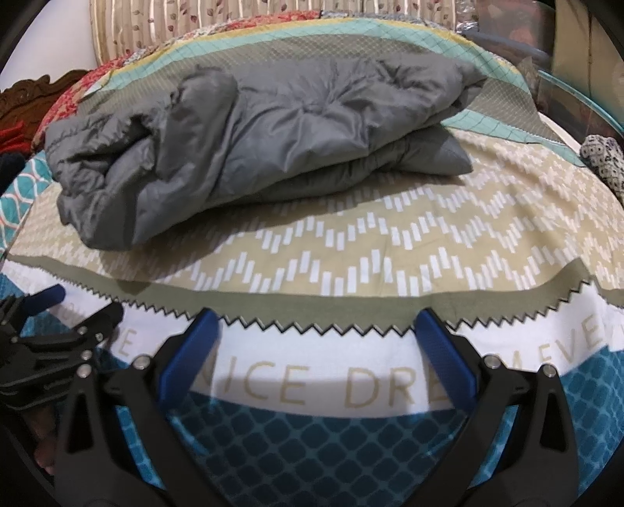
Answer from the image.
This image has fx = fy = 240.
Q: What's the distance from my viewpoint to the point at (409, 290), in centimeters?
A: Depth: 11.9 cm.
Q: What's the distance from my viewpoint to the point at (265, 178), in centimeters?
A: Depth: 13.4 cm.
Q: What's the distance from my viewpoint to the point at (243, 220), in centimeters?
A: Depth: 17.2 cm.
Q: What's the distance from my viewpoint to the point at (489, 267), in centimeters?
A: Depth: 12.1 cm.
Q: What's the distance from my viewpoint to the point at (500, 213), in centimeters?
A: Depth: 15.2 cm.
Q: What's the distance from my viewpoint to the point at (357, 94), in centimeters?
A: Depth: 14.6 cm.
